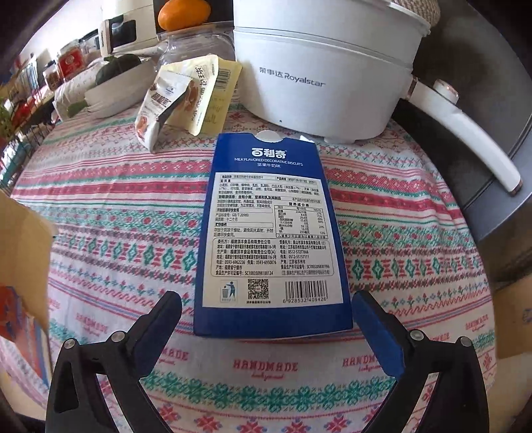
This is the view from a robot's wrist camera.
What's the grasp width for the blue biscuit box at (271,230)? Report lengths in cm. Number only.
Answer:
8.6
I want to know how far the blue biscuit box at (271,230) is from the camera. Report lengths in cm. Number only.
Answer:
12.2
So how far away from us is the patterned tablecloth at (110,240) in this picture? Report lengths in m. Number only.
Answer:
0.143
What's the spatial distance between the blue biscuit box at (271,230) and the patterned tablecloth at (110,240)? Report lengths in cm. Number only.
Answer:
14.4
